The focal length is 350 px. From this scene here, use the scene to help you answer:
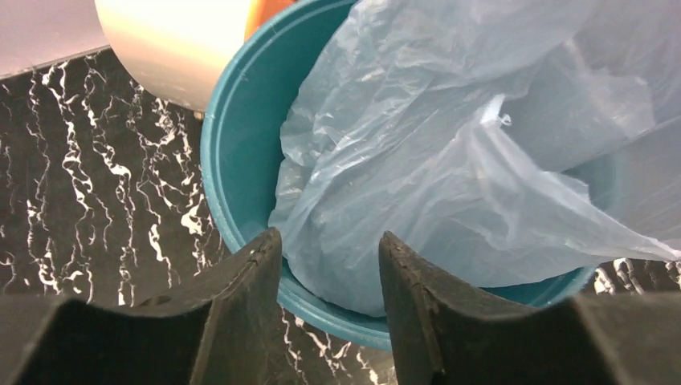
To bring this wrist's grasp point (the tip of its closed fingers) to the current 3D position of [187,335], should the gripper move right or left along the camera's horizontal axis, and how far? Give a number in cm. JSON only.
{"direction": "left", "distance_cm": 2.3}

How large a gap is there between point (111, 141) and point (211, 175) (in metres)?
0.419

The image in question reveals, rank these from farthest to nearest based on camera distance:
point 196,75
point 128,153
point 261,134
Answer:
point 128,153 > point 196,75 > point 261,134

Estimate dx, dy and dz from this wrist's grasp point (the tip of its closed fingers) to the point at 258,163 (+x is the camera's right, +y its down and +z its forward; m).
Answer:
(-0.054, -0.042, 0.111)

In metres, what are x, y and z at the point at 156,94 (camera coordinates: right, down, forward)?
(-0.216, -0.124, 0.419)

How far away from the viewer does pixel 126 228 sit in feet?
1.536

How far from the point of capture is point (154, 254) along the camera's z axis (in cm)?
45.6

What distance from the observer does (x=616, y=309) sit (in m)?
0.033

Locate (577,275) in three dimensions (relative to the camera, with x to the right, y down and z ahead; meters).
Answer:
(0.124, 0.041, 0.175)

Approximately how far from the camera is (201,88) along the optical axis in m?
0.355

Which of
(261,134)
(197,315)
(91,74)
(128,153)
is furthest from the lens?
(91,74)

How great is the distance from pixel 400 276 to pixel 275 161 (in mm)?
194

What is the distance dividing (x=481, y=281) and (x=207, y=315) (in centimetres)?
15.9

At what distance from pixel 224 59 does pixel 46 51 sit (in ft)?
1.527

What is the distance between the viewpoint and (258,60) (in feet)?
0.774

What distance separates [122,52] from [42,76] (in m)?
0.319

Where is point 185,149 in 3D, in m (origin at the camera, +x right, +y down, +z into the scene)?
(-0.219, -0.068, 0.507)

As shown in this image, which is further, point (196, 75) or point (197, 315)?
point (196, 75)

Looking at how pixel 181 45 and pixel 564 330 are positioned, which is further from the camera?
pixel 181 45

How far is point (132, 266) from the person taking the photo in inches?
17.75

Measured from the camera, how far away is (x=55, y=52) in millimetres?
567

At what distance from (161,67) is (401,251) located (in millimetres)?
345

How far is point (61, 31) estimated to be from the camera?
549 mm

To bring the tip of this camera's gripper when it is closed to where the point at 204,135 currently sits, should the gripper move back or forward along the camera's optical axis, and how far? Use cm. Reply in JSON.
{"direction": "forward", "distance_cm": 5.4}

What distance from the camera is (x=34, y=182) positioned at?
492 mm

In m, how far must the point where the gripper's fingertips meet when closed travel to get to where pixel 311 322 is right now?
0.052

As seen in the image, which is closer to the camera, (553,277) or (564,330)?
(564,330)
